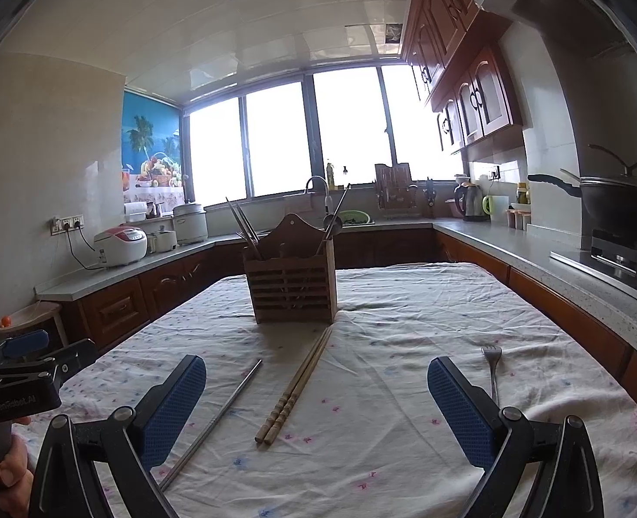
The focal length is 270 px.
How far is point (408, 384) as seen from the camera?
254mm

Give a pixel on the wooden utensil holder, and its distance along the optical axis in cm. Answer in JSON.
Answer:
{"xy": [293, 280], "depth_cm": 44.0}

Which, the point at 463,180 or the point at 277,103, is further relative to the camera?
the point at 277,103

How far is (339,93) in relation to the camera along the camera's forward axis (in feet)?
6.884

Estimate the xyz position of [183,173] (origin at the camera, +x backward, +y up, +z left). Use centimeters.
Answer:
(-240.9, 89.9, 138.0)

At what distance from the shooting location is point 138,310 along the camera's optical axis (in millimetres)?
1045

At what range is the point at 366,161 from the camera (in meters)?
2.172

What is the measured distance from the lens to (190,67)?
1.613 m

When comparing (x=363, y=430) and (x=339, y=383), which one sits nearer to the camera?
(x=363, y=430)

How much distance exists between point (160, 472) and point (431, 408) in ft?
0.853

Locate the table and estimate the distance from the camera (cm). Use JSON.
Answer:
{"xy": [396, 481], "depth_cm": 13.8}

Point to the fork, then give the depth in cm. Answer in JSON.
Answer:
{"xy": [492, 367], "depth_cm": 24.2}

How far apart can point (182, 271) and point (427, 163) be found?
80.31 inches

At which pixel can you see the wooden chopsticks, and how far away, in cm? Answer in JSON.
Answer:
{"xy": [296, 385], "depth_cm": 27.6}

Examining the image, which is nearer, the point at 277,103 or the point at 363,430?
the point at 363,430

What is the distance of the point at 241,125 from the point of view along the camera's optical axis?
228.8 centimetres

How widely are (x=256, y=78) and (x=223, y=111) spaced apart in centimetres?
47.5

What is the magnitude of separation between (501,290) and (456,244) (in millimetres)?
634

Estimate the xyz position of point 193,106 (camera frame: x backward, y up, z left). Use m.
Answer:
(-2.275, 1.648, 1.306)

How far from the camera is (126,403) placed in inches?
9.10

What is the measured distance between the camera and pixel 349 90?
81.72 inches
